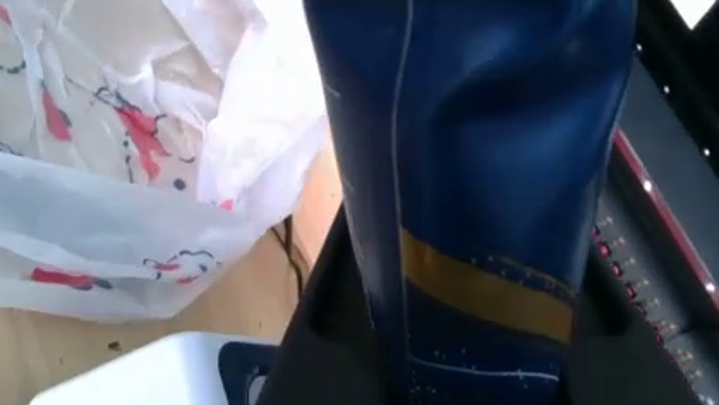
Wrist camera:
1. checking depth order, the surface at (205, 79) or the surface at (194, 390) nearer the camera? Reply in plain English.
Between the surface at (205, 79) and the surface at (194, 390), the lens is nearest to the surface at (194, 390).
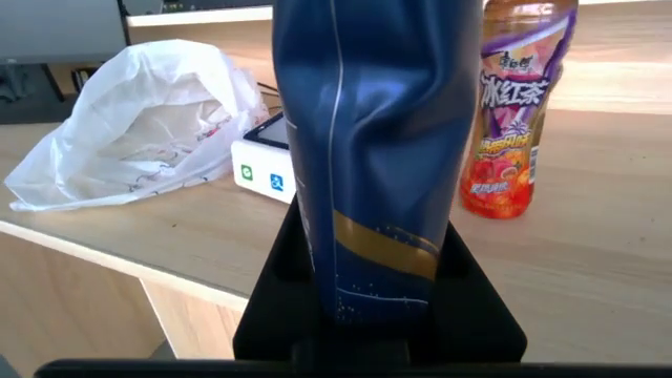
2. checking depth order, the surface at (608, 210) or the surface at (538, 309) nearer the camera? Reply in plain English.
Between the surface at (608, 210) and the surface at (538, 309), the lens is nearest to the surface at (538, 309).
